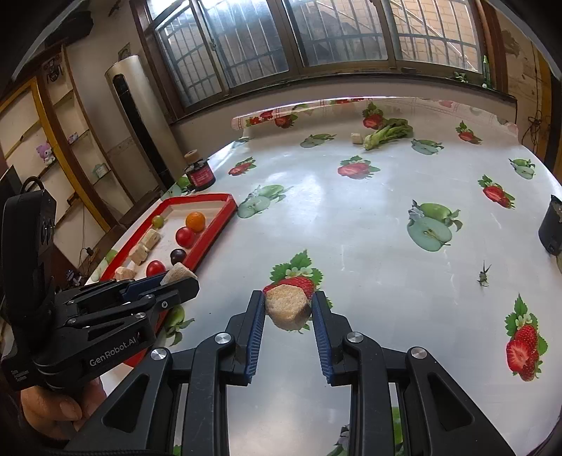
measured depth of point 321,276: 22.4 cm
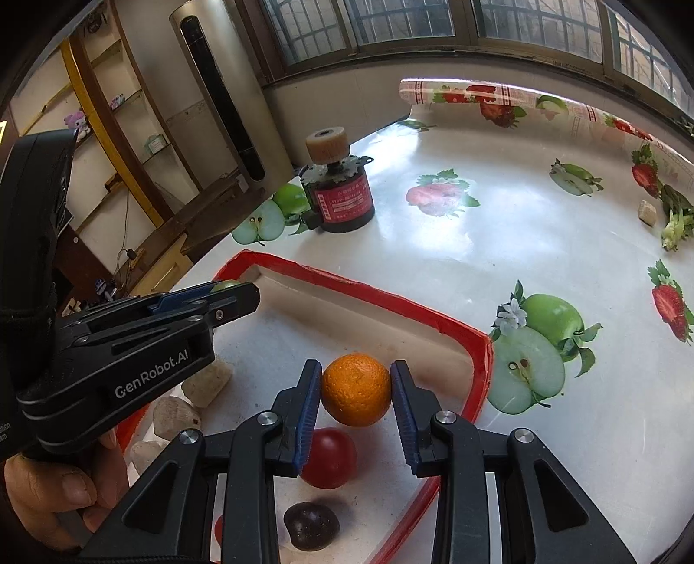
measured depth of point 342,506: 11.1 cm
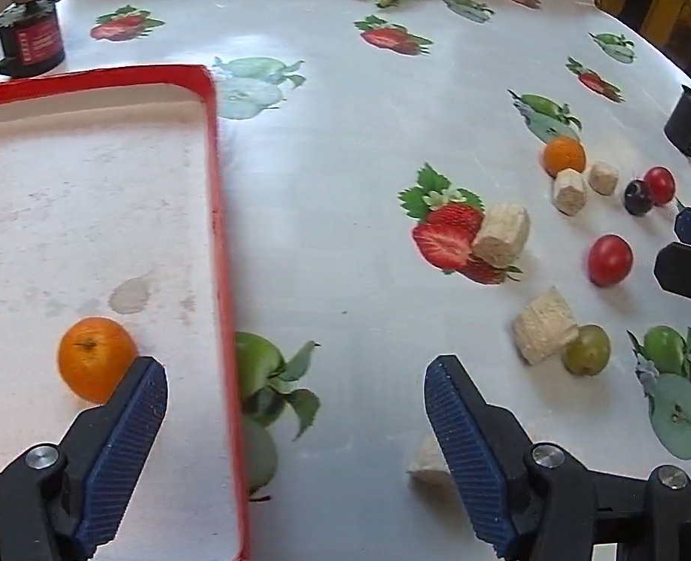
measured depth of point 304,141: 29.8 cm
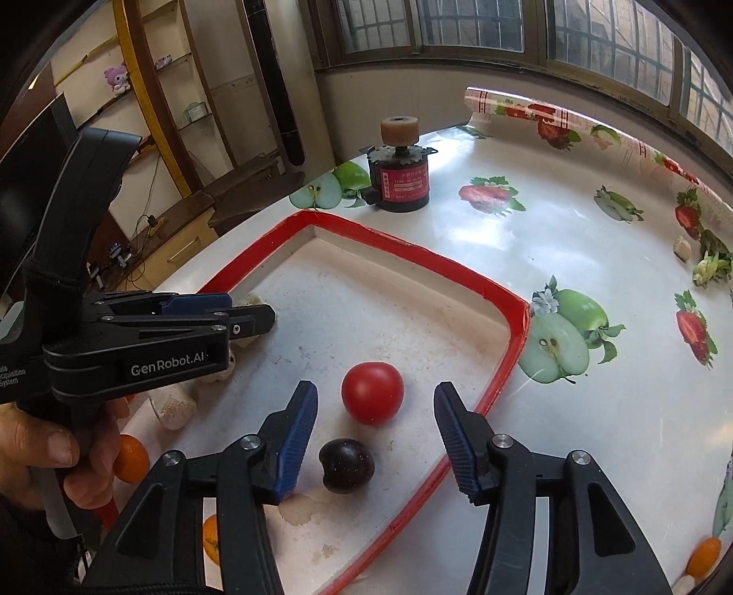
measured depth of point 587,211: 24.0 cm
